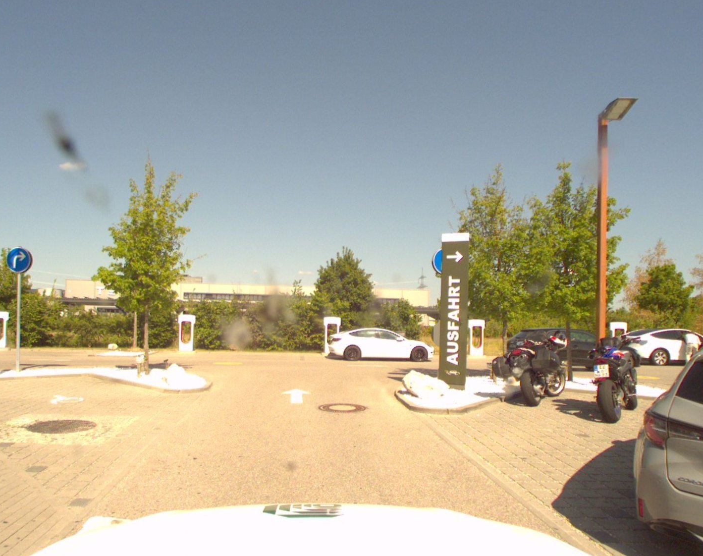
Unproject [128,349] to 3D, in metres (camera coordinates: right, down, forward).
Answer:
(-11.15, 3.47, 22.51)

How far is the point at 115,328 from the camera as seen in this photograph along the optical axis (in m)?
24.2

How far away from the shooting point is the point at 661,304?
32595mm

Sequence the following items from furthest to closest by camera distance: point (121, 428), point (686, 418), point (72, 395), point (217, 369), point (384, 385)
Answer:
point (217, 369) → point (384, 385) → point (72, 395) → point (121, 428) → point (686, 418)

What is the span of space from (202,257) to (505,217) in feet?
24.0

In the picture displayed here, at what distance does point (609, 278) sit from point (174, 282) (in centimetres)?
975

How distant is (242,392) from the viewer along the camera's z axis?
355 inches

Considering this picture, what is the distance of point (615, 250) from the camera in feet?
39.0

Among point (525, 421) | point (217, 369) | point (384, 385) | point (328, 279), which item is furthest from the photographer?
point (328, 279)

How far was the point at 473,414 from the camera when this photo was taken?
7.50 metres

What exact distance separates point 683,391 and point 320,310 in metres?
22.3

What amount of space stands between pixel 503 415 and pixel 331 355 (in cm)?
1571

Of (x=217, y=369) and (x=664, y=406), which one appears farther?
(x=217, y=369)

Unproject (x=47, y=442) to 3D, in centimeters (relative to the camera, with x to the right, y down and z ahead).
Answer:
(-366, 195, 523)

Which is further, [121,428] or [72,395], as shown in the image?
[72,395]

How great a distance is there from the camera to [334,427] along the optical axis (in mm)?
6445

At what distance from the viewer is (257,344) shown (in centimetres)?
2682

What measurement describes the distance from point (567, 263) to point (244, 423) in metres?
9.12

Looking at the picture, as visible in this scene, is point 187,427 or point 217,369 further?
point 217,369

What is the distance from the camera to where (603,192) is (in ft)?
37.2

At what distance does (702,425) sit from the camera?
297cm

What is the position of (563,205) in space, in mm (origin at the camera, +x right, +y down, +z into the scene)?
(4902, -1629, 12229)

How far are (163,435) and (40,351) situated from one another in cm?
1975
